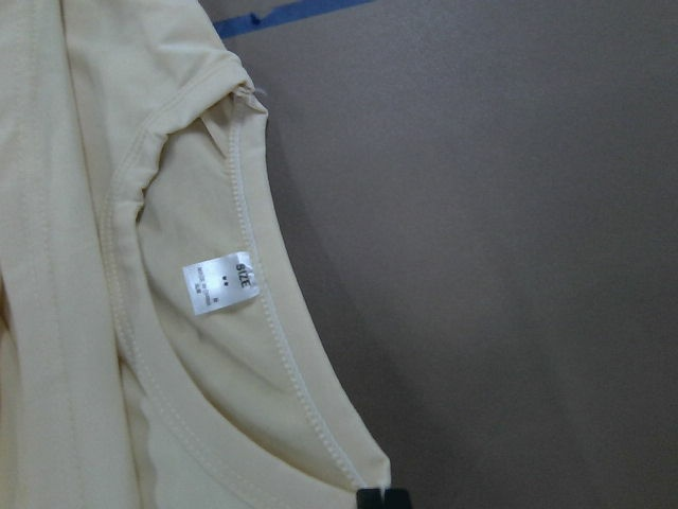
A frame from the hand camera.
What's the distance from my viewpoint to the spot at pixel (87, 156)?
About 221 millimetres

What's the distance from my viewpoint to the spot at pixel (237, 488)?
About 170 millimetres

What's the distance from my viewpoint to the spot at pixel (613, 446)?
About 189 millimetres

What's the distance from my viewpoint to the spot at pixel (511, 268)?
About 206 millimetres

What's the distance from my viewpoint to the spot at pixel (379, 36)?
About 232 millimetres

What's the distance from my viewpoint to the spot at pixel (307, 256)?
About 211 millimetres

